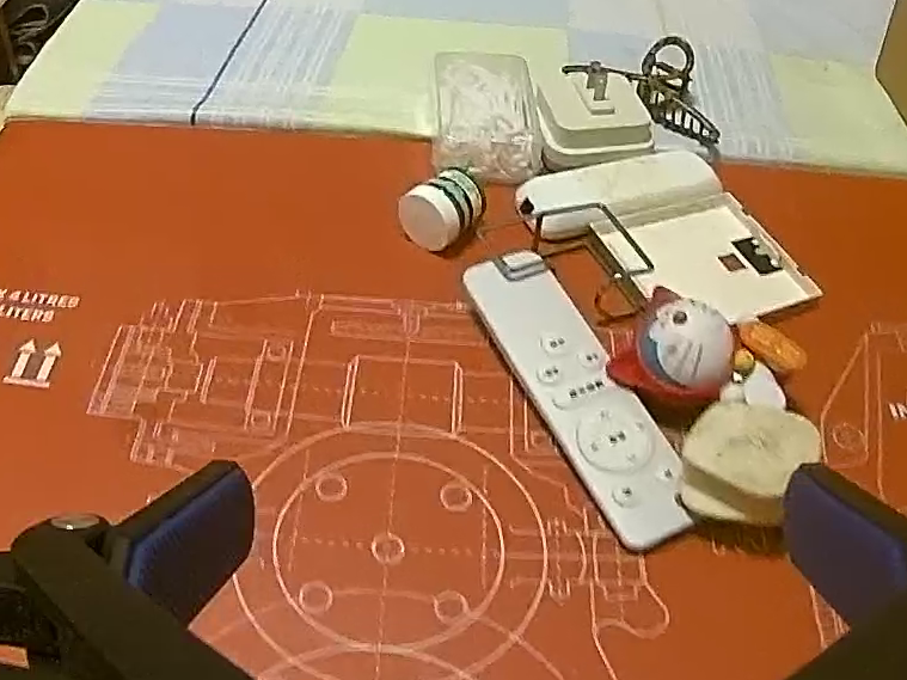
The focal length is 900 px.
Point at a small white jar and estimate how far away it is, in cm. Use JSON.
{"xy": [440, 209], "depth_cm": 41.5}
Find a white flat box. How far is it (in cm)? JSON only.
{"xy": [728, 261], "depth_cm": 44.5}
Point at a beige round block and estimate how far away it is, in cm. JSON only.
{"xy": [751, 458], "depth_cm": 31.0}
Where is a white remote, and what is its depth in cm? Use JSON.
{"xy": [576, 412], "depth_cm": 34.9}
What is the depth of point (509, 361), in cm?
36.6
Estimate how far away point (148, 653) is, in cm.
6.9
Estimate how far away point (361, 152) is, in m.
0.49
